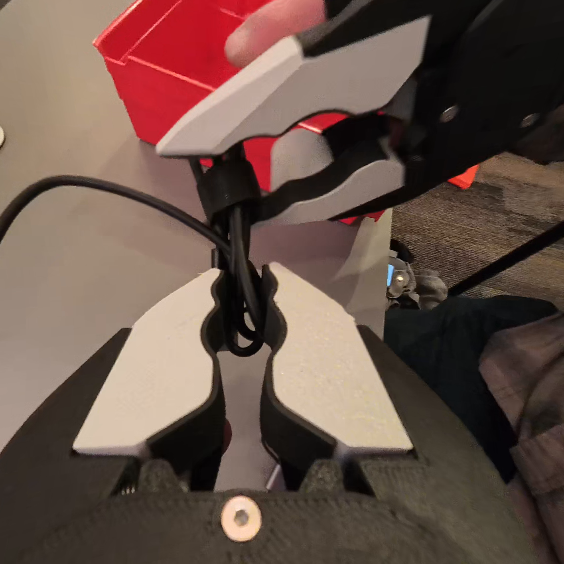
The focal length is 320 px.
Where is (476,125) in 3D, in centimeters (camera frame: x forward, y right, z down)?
(14.7, 7.8, -6.4)

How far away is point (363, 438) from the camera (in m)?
0.066

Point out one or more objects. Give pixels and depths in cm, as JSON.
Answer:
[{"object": "divider", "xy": [183, 50], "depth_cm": 38.8}, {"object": "matte grey desk", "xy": [47, 327], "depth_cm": 25.7}]

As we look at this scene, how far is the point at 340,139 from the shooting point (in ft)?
0.563

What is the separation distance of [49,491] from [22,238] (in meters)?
0.329

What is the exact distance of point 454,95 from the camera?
13.2cm

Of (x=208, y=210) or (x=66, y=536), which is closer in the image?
(x=66, y=536)

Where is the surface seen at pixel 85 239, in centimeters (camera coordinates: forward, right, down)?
(29.8, -19.6, -4.2)

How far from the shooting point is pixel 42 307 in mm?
263

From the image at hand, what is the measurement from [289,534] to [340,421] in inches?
1.02

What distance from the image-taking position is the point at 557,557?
0.820 ft

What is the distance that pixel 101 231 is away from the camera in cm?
30.6

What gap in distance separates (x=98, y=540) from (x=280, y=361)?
50 mm

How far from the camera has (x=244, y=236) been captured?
0.126 m

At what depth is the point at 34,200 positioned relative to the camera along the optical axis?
1.004 feet

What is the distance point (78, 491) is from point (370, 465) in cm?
5.3
